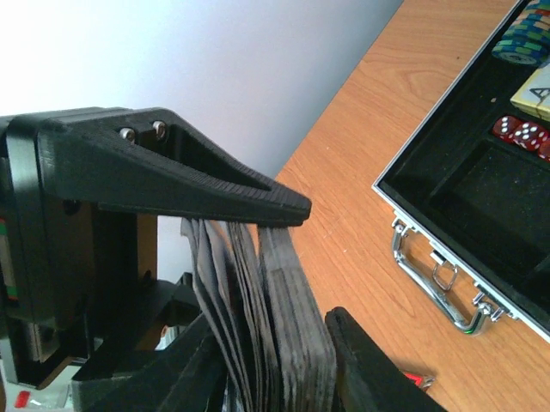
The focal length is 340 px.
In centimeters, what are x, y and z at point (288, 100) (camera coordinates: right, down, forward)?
(2.3, -17.1, 55.3)

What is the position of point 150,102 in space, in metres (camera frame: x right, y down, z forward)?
(-0.184, -0.152, 0.499)

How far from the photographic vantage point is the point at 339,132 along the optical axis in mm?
464

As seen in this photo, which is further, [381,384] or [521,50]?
[521,50]

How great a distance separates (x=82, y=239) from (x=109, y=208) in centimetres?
2.5

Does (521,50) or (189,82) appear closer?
(521,50)

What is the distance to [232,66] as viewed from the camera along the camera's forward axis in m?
0.50

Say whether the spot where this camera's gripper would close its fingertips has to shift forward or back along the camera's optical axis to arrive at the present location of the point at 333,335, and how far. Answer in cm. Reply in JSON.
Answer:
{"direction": "back", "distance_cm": 2.1}

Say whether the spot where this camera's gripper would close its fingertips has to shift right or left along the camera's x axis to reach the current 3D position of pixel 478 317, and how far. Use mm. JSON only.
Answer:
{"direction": "right", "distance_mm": 137}

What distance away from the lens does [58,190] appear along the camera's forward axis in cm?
9.2

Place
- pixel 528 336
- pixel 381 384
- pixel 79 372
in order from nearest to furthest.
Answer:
pixel 381 384 → pixel 79 372 → pixel 528 336

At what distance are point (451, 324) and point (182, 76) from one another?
1.490 feet

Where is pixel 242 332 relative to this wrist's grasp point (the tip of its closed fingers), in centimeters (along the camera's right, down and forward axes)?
(-0.9, -0.4, -2.2)

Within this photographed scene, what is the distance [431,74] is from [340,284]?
0.25 meters

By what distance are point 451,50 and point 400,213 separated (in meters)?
0.20

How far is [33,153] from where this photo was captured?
0.291ft

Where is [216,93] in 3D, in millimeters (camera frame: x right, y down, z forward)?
(-89, -170, 518)

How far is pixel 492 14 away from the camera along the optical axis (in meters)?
0.33

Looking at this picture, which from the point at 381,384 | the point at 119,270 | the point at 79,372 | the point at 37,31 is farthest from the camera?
the point at 37,31

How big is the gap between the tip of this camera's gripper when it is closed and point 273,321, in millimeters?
18

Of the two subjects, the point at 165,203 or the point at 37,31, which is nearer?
the point at 165,203

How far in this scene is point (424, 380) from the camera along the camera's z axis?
254 millimetres

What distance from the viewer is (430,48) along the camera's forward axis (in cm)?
38.4

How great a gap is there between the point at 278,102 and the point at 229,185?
1.557ft

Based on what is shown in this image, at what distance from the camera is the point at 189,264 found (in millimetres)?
693

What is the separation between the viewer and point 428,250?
29.7cm

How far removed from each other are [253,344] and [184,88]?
19.32 inches
